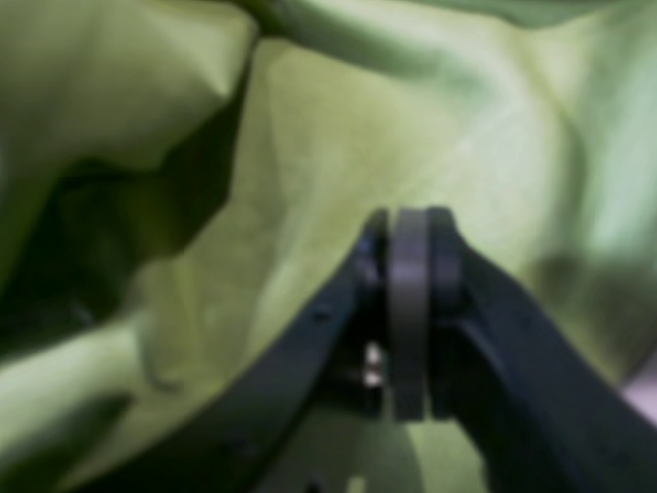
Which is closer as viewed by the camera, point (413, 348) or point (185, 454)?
point (185, 454)

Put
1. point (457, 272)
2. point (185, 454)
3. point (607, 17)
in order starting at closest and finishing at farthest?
point (185, 454), point (457, 272), point (607, 17)

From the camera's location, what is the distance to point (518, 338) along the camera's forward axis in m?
0.071

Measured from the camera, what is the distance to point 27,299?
0.650 feet

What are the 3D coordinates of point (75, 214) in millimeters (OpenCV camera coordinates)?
(-86, -10, 195)

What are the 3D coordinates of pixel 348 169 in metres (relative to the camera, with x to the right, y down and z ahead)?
(0.008, -0.027, 0.177)

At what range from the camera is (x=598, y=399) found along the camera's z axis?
0.058m

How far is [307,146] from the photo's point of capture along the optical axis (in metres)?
0.186

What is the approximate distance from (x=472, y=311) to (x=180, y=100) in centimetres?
12.7

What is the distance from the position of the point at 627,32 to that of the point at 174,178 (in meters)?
0.163

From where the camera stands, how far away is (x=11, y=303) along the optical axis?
0.654ft

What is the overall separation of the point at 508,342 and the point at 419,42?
0.134 meters

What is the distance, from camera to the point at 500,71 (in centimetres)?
16.3

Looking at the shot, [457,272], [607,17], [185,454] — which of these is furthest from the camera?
[607,17]

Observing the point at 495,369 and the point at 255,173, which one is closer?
the point at 495,369

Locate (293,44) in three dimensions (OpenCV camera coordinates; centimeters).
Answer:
(-1.2, -7.6, 20.0)

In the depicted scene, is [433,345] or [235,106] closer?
[433,345]

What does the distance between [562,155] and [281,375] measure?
0.400ft

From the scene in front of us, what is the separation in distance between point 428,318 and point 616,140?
0.351 feet

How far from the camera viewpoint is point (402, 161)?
0.173 m

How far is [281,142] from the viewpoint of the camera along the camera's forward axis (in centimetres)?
18.9

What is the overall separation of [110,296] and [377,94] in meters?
0.117

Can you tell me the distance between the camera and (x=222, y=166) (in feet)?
0.626
